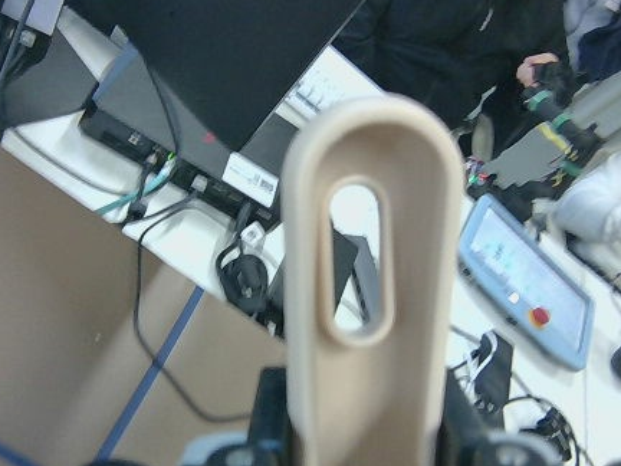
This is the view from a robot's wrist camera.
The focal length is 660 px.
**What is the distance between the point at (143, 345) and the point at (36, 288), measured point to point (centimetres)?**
10.6 cm.

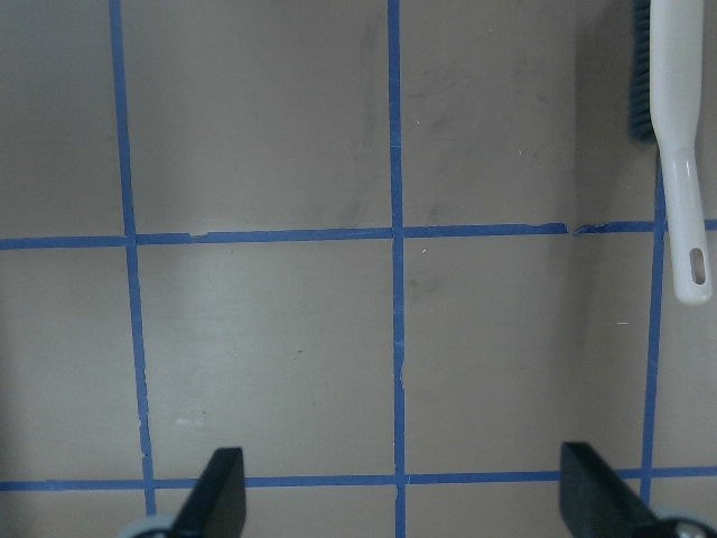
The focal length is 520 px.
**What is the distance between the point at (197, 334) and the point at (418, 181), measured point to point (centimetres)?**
25.0 cm.

